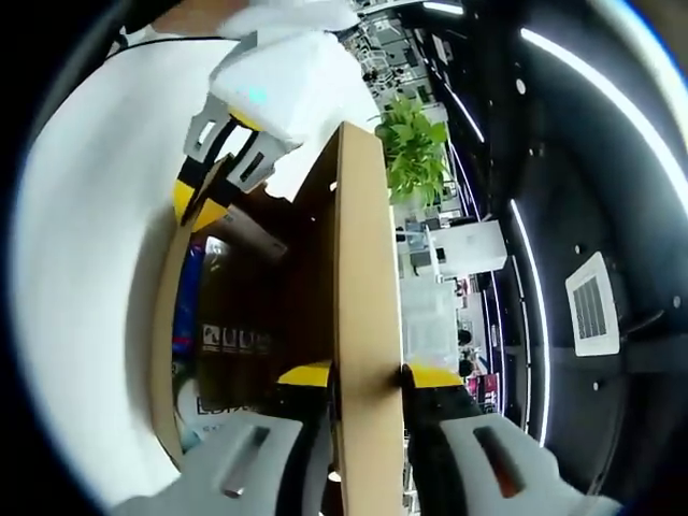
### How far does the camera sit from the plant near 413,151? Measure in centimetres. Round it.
I'd say 57 centimetres.

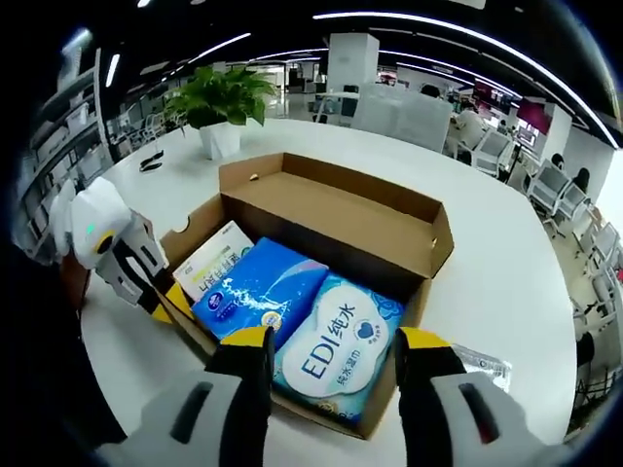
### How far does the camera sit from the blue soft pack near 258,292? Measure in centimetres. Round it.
I'd say 19 centimetres.

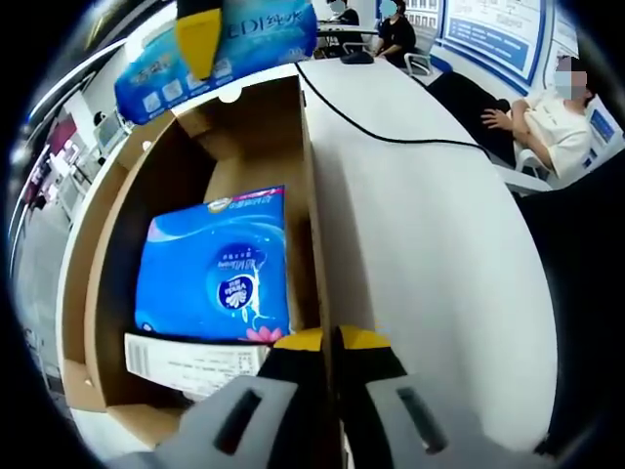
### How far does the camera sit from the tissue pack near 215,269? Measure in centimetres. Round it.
I'd say 10 centimetres.

